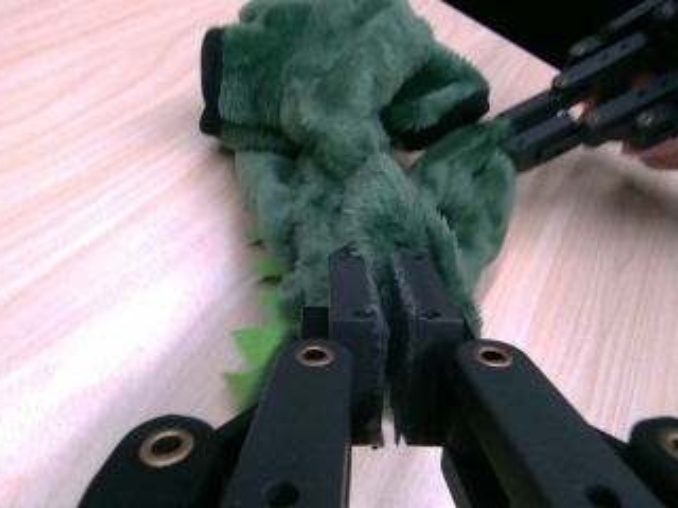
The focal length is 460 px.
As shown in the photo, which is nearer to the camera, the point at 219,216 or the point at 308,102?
the point at 308,102

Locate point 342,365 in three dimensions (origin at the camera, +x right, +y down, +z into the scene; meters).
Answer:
(0.000, 0.016, 0.068)

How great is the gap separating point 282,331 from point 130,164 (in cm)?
11.3

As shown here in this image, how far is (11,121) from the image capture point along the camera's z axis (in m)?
0.22

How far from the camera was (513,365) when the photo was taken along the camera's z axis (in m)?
0.07

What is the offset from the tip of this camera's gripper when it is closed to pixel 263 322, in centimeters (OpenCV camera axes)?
(-4.0, 2.2, 8.1)

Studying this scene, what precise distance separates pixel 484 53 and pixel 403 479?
0.35m

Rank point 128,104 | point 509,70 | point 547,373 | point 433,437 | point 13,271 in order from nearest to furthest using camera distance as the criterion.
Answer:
point 433,437 < point 13,271 < point 547,373 < point 128,104 < point 509,70

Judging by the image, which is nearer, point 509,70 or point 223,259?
point 223,259

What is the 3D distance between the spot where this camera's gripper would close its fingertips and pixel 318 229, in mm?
61

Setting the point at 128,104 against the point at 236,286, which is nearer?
the point at 236,286

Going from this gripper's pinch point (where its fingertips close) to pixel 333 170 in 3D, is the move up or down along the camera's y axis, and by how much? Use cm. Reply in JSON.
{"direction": "up", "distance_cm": 4.0}

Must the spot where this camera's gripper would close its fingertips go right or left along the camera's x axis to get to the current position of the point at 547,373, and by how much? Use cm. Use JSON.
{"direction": "right", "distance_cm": 9.1}

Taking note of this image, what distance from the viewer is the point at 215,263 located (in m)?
0.20

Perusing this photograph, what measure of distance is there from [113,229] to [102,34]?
0.474 ft

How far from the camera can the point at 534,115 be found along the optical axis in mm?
262

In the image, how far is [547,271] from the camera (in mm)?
261

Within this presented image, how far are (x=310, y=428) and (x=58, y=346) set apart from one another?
149 millimetres

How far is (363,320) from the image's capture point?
0.08 meters

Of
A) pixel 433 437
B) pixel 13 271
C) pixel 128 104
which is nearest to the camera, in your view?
pixel 433 437

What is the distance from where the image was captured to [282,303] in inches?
7.21

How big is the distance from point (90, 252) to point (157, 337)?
0.05m

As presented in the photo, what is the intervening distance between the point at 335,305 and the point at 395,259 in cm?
2.1

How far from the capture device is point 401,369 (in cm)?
8.2

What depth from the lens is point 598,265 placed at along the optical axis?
276 mm

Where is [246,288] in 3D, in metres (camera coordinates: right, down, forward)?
(-0.040, 0.015, 0.201)

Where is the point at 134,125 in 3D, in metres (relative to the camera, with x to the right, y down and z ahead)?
(-0.106, -0.066, 0.236)
